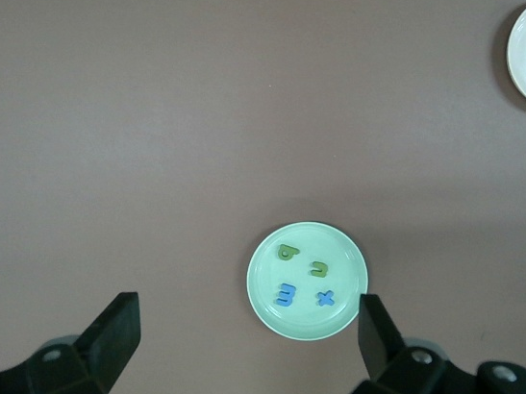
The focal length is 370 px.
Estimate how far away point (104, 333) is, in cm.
12.0
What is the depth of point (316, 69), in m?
0.629
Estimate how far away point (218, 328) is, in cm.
64.1
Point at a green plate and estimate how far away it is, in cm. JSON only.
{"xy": [306, 270], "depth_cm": 63.5}
